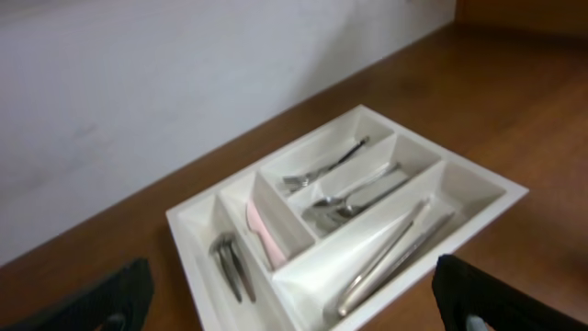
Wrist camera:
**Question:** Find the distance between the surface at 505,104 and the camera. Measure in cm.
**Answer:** approx. 60.7 centimetres

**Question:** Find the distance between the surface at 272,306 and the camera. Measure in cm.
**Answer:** approx. 39.3 centimetres

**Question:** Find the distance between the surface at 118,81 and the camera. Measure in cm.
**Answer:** approx. 54.6 centimetres

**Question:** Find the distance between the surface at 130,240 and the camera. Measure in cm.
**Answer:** approx. 54.8 centimetres

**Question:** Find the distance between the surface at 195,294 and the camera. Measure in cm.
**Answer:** approx. 38.3 centimetres

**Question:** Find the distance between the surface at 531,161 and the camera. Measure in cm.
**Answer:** approx. 48.7 centimetres

